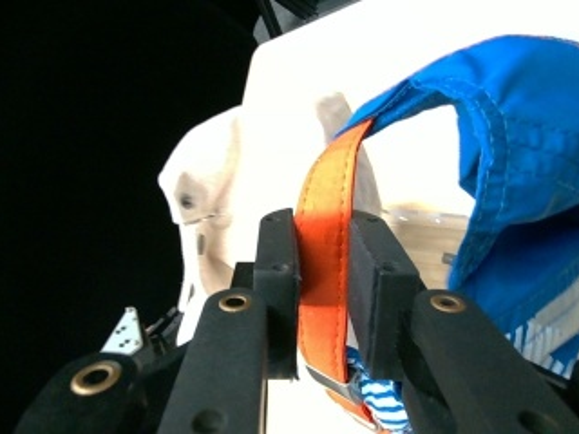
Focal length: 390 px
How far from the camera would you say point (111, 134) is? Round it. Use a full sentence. Seen from the camera, point (111, 134) lies at a depth of 119 centimetres.
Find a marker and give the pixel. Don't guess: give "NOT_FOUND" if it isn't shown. NOT_FOUND
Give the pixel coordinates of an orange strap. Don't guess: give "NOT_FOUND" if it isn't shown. (328, 192)
